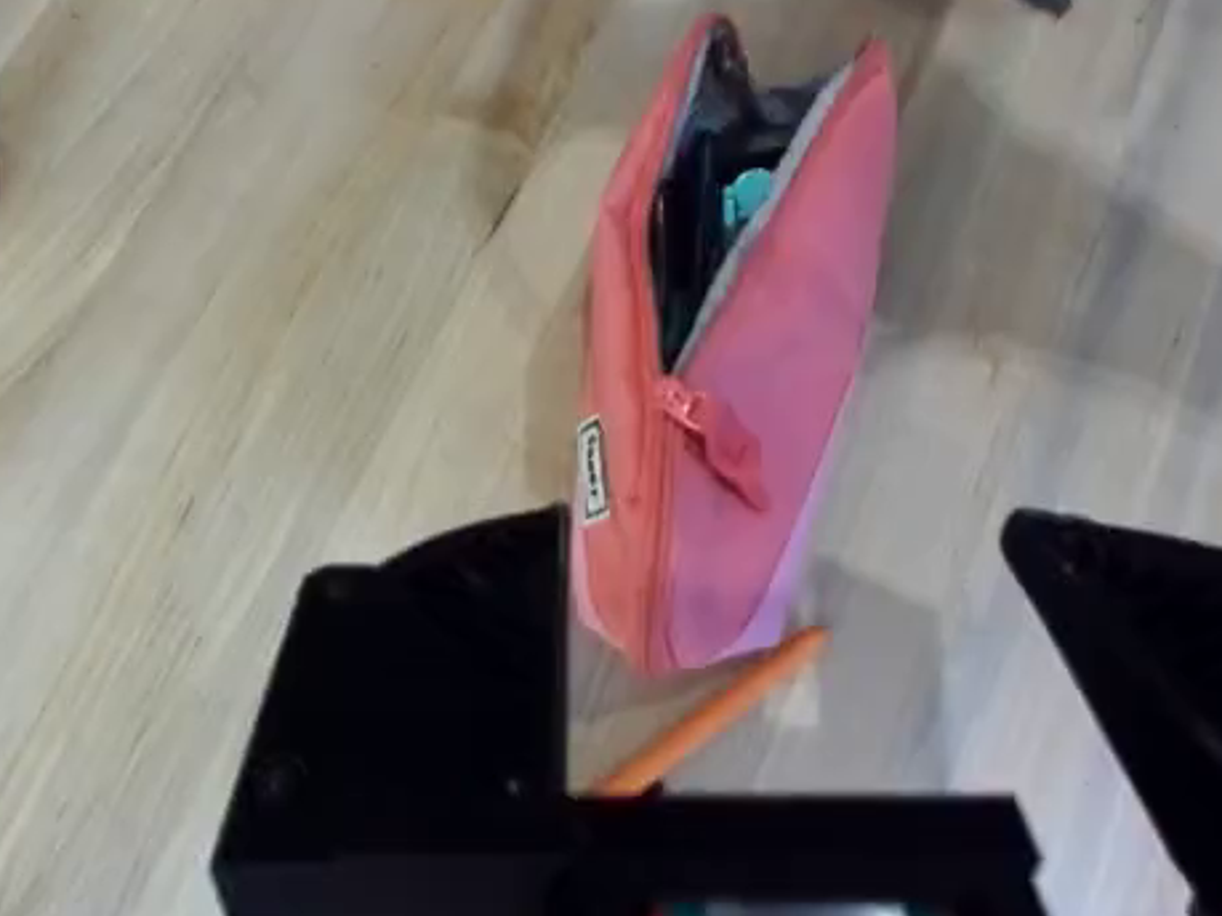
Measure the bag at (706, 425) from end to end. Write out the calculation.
Physical size ≈ 22.2 cm
Edge pixels: (667, 670), (761, 91)
Size in the image = √((761 - 667)² + (670 - 91)²) = 587 px
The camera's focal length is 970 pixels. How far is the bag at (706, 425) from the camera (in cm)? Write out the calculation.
Distance from the camera = focal length · physical size / size in the image = 970 · 22.2 / 587 = 36.7 cm
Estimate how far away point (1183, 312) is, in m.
0.398
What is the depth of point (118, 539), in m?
0.374
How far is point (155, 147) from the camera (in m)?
0.415
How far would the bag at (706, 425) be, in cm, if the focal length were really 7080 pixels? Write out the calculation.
Distance from the camera = focal length · physical size / size in the image = 7080 · 22.2 / 587 = 267.8 cm
